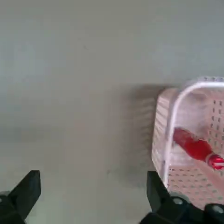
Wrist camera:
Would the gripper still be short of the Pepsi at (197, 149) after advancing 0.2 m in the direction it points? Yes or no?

yes

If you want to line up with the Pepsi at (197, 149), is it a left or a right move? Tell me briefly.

Looks like right.

